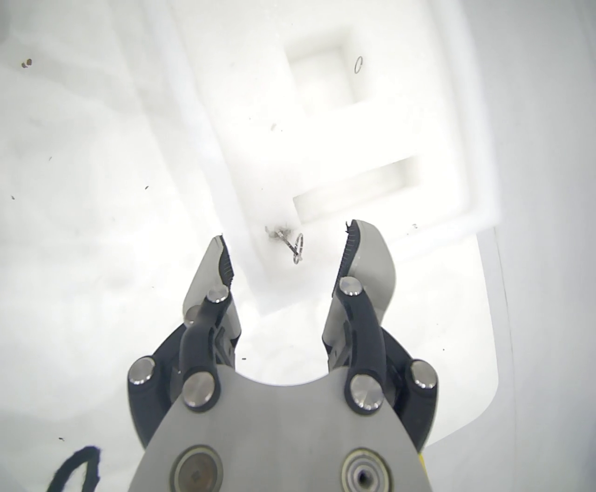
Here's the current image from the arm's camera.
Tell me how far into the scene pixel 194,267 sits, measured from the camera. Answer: 189 millimeters
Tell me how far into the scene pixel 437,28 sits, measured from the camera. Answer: 138 millimeters
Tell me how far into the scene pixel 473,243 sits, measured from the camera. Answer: 218 millimeters
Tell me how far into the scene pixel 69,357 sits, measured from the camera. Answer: 189 millimeters
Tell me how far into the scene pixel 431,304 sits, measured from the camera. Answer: 224 millimeters
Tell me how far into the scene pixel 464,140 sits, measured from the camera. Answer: 155 millimeters
